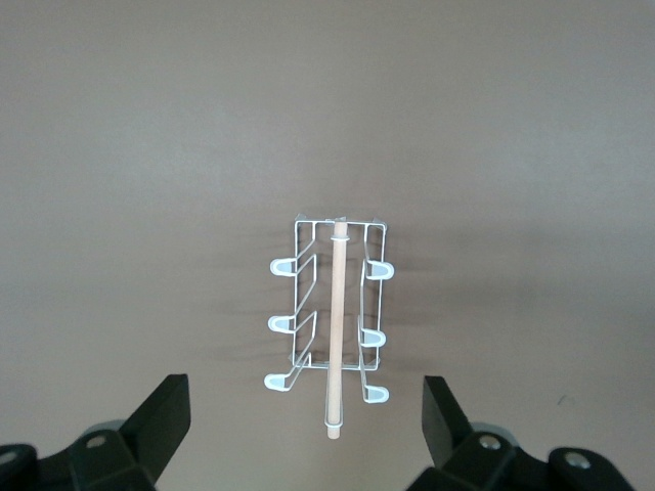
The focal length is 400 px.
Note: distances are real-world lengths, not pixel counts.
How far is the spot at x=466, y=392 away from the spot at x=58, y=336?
I get 65.9 centimetres.

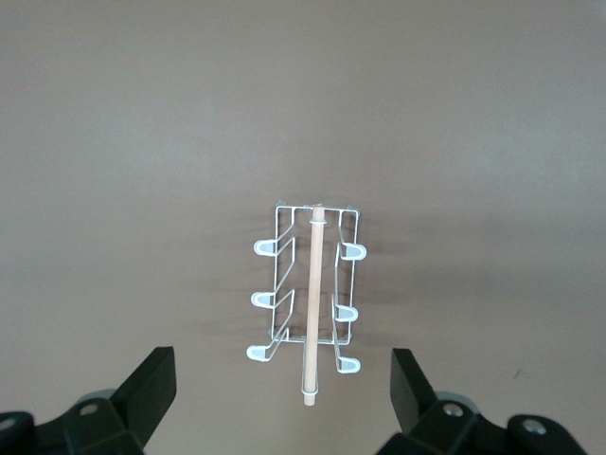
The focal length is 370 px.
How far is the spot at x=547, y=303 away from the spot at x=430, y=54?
I get 45.2 centimetres.

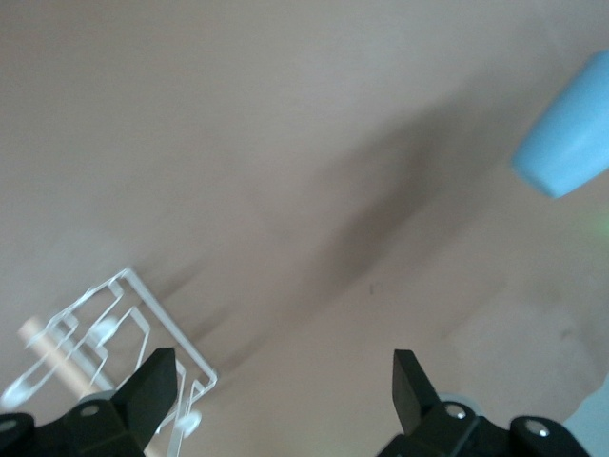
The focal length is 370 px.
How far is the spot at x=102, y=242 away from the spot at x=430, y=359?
I get 60.1 centimetres.

